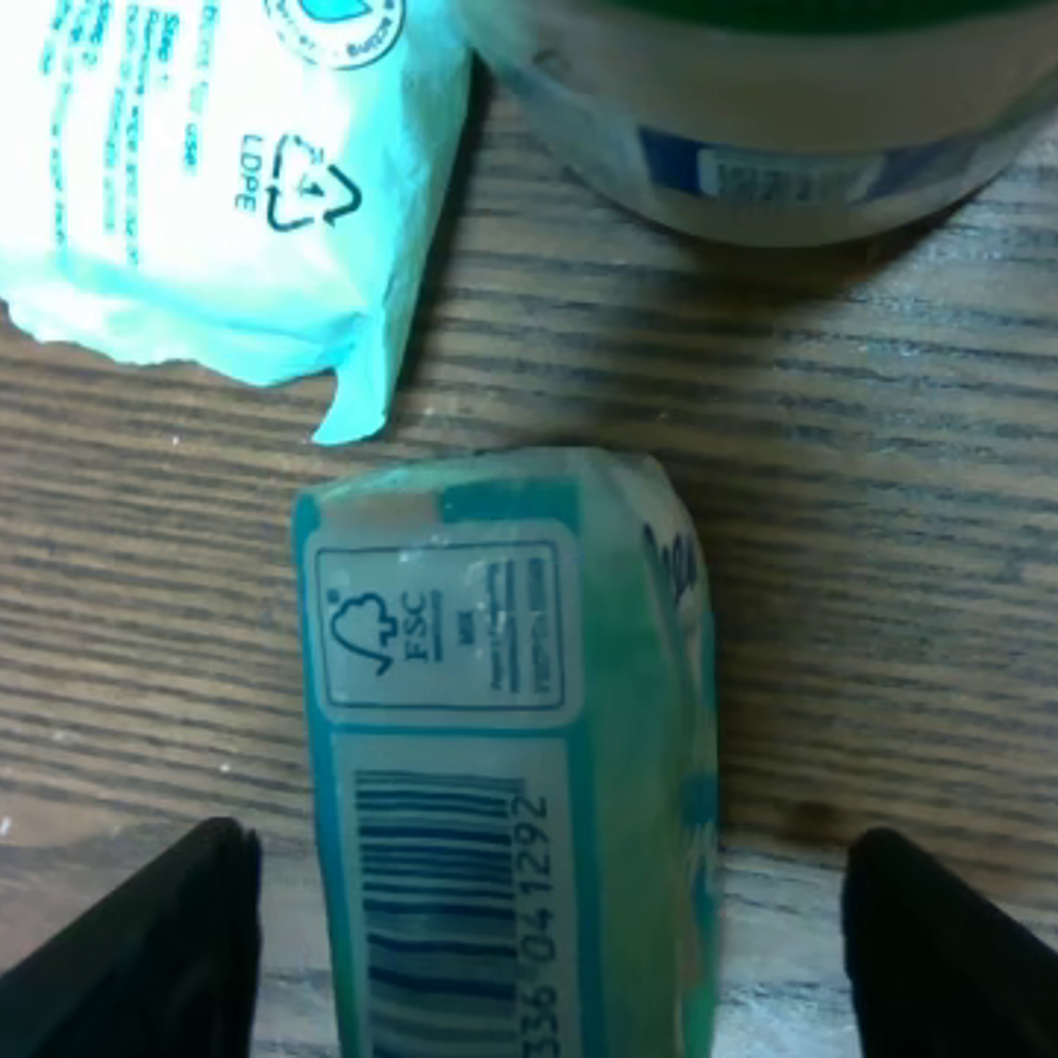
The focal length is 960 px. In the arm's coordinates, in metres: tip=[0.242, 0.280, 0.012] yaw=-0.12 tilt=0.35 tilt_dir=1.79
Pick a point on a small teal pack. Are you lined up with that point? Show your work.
Small teal pack: pixel (504, 577)
Going straight down, the gripper lands at: (574, 875)
Error right in the image ≈ -0.001 m
Error up in the image ≈ 0.035 m
Image right, in the arm's axes = (cos(yaw), sin(yaw)) = (cos(-0.12), sin(-0.12)) = (0.993, -0.120)
Image up, in the arm's axes = (-sin(yaw), cos(yaw)) = (0.120, 0.993)
Move = error right · image right + error up · image up = -0.001 · (0.993, -0.120) + 0.035 · (0.120, 0.993) = (0.003, 0.035) m
Target = tip + move = (0.242, 0.280) + (0.003, 0.035) = (0.245, 0.315) m
Length of the move = √(0.003² + 0.035²) = 0.035 m
Lined up (within 0.02 m)? 0.035 ≥ 0.02, so no
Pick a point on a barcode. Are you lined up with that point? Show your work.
Barcode: pixel (430, 818)
Going straight down, the gripper lands at: (574, 875)
Error right in the image ≈ -0.006 m
Error up in the image ≈ 0.018 m
Image right, in the arm's axes = (cos(yaw), sin(yaw)) = (cos(-0.12), sin(-0.12)) = (0.993, -0.120)
Image up, in the arm's axes = (-sin(yaw), cos(yaw)) = (0.120, 0.993)
Move = error right · image right + error up · image up = -0.006 · (0.993, -0.120) + 0.018 · (0.120, 0.993) = (-0.004, 0.019) m
Target = tip + move = (0.242, 0.280) + (-0.004, 0.019) = (0.238, 0.299) m
Length of the move = √((-0.004)² + 0.019²) = 0.019 m
Lined up (within 0.02 m)? 0.019 < 0.02, so yes
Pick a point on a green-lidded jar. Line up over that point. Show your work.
Green-lidded jar: pixel (783, 121)
Going straight down, the gripper lands at: (574, 875)
Error right in the image ≈ 0.017 m
Error up in the image ≈ 0.063 m
Image right, in the arm's axes = (cos(yaw), sin(yaw)) = (cos(-0.12), sin(-0.12)) = (0.993, -0.120)
Image up, in the arm's axes = (-sin(yaw), cos(yaw)) = (0.120, 0.993)
Move = error right · image right + error up · image up = 0.017 · (0.993, -0.120) + 0.063 · (0.120, 0.993) = (0.024, 0.061) m
Target = tip + move = (0.242, 0.280) + (0.024, 0.061) = (0.266, 0.341) m
Length of the move = √(0.024² + 0.061²) = 0.066 m
Lined up to begin with (within 0.02 m)? 0.066 ≥ 0.02, so no
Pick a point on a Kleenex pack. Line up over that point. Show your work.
Kleenex pack: pixel (157, 160)
Going straight down, the gripper lands at: (574, 875)
Error right in the image ≈ -0.042 m
Error up in the image ≈ 0.071 m
Image right, in the arm's axes = (cos(yaw), sin(yaw)) = (cos(-0.12), sin(-0.12)) = (0.993, -0.120)
Image up, in the arm's axes = (-sin(yaw), cos(yaw)) = (0.120, 0.993)
Move = error right · image right + error up · image up = -0.042 · (0.993, -0.120) + 0.071 · (0.120, 0.993) = (-0.033, 0.076) m
Target = tip + move = (0.242, 0.280) + (-0.033, 0.076) = (0.209, 0.356) m
Length of the move = √((-0.033)² + 0.076²) = 0.083 m
Lined up to begin with (within 0.02 m)? 0.083 ≥ 0.02, so no
